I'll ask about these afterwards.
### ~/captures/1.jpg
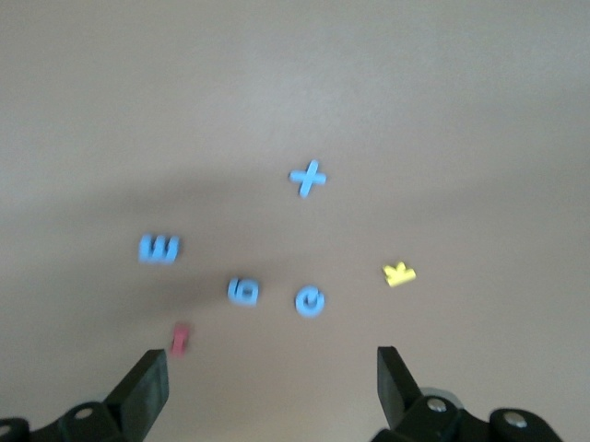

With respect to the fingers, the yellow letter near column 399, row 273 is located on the right.
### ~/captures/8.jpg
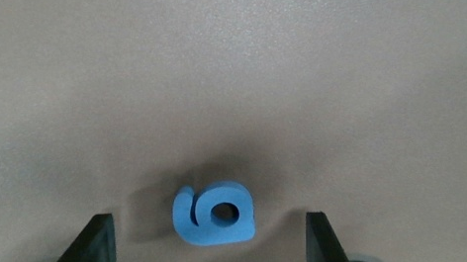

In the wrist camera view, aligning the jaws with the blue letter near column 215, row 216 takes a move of 0.2 cm right and 0.5 cm up.
